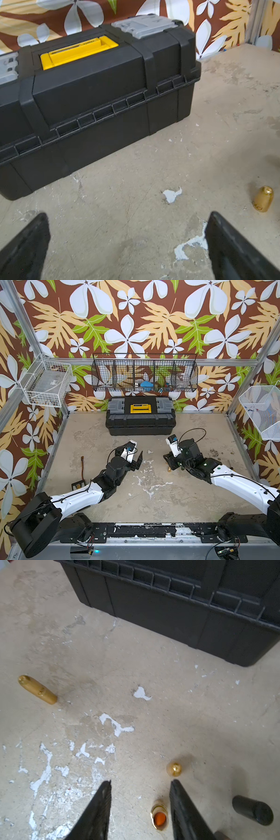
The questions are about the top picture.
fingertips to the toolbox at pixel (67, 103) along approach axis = 19.0 centimeters
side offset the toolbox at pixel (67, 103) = left 9.1 centimeters
